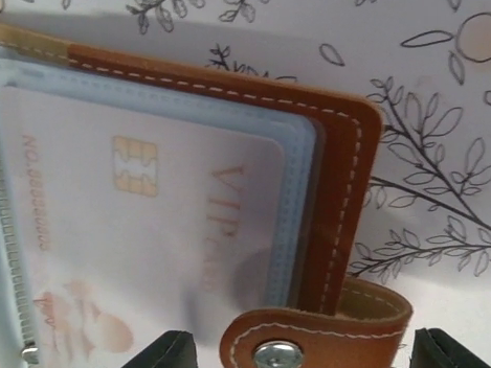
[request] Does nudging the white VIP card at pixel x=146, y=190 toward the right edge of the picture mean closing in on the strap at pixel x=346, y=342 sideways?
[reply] yes
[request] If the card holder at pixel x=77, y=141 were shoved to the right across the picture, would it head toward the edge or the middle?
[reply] the middle
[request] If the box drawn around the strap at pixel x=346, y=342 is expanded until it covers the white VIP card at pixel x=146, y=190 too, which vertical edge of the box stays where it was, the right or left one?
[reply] right
